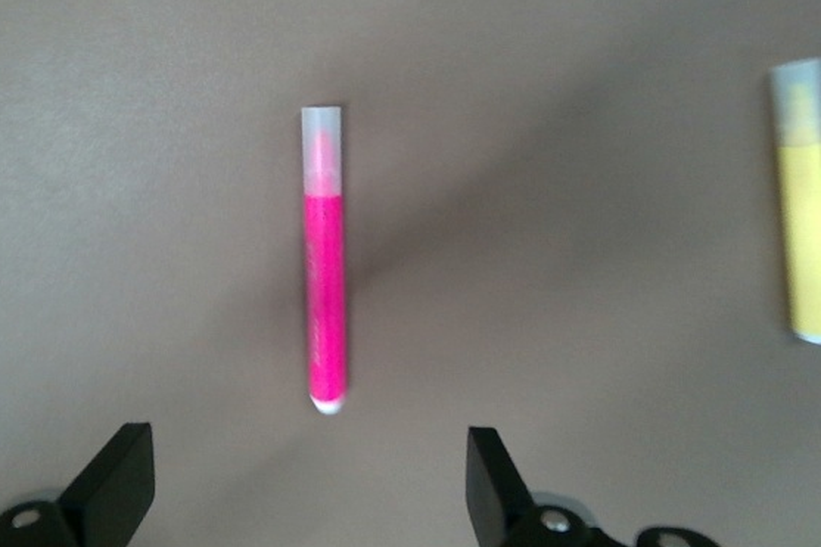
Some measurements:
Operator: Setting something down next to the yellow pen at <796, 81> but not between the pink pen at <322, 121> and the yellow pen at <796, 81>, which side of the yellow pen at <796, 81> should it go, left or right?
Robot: right
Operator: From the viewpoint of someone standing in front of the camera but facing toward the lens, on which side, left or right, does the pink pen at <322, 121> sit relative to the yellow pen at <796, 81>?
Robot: right
